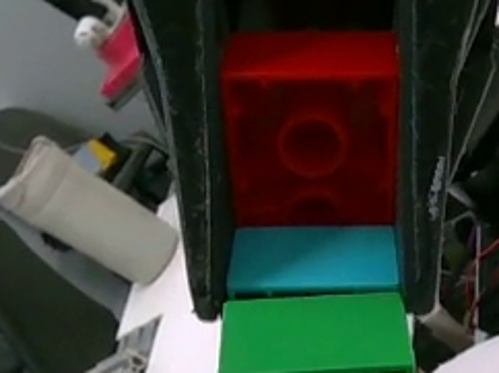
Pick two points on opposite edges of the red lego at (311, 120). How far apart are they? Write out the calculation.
True size ≈ 3.6 cm
Edge pixels: (311, 31), (311, 225)
Apparent size = 225 − 31 = 194 px
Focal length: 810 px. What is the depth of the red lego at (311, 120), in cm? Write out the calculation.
Depth = focal length × true size ÷ apparent size = 810 × 3.6 ÷ 194 = 15.0 cm
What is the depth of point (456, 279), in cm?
54.1
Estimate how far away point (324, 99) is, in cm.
14.3
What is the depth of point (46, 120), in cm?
277.8
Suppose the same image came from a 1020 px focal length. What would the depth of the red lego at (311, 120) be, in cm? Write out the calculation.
Depth = focal length × true size ÷ apparent size = 1020 × 3.6 ÷ 194 = 18.9 cm
